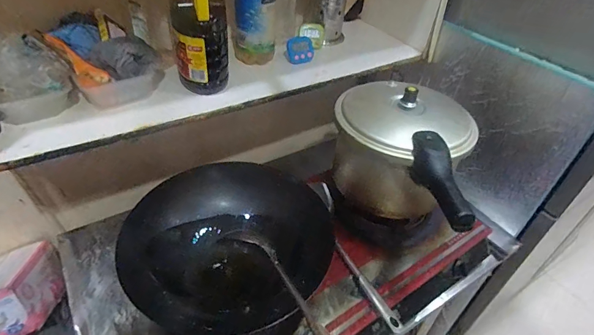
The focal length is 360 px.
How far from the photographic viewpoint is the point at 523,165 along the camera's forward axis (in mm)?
867

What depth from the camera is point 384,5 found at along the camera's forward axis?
3.377 ft

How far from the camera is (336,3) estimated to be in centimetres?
92.9

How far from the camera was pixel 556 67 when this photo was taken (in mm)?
763

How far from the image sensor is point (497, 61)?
861mm

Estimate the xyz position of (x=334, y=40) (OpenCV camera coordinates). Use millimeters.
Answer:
(103, -346, 989)

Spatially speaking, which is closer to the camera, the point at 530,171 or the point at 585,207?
the point at 530,171

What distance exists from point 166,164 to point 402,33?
0.82 metres

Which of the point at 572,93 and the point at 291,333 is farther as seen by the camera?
the point at 572,93

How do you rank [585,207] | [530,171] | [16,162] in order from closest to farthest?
1. [16,162]
2. [530,171]
3. [585,207]

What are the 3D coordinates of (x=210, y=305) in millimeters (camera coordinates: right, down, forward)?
(-144, 229, 602)

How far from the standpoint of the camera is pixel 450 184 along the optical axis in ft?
1.95

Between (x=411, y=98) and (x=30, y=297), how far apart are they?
93.1 cm

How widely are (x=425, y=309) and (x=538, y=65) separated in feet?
1.91

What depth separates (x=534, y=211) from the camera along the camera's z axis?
898 mm

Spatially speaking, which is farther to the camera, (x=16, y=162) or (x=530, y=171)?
(x=530, y=171)

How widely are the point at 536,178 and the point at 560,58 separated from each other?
0.27m

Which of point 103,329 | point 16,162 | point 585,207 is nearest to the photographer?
point 16,162

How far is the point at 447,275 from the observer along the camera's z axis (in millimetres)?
782

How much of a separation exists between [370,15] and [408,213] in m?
0.63

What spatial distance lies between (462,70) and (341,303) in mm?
653

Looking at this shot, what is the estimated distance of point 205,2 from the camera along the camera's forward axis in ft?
2.09

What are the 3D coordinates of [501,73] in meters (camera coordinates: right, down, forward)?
(0.485, -0.221, 0.859)
